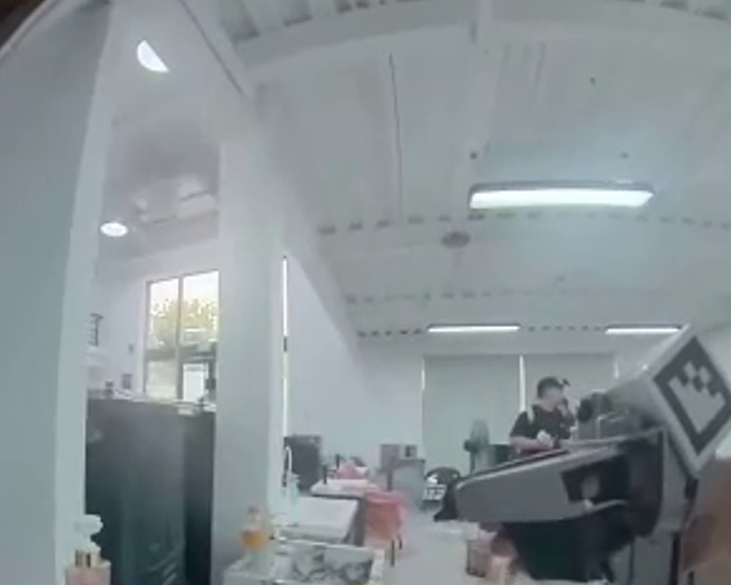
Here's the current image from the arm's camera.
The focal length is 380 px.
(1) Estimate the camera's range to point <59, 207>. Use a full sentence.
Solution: Point <59, 207> appears at a camera distance of 0.76 metres.
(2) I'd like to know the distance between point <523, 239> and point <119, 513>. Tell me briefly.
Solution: Straight-line distance, point <523, 239> to point <119, 513>: 3.64 metres.
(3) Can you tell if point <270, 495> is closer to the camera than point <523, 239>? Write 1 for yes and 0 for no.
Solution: 1
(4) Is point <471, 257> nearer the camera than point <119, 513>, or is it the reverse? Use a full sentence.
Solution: Between point <471, 257> and point <119, 513>, the lens is nearest to point <119, 513>.
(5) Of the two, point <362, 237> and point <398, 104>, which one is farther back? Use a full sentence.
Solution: Comparing point <362, 237> with point <398, 104>, the object at greater depth is point <362, 237>.
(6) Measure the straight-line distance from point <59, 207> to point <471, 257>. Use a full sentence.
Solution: Measured in 3D, the distance from point <59, 207> to point <471, 257> is 3.98 metres.
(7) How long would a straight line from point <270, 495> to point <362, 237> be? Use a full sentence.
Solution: The direct distance between point <270, 495> and point <362, 237> works out to 2.61 metres.
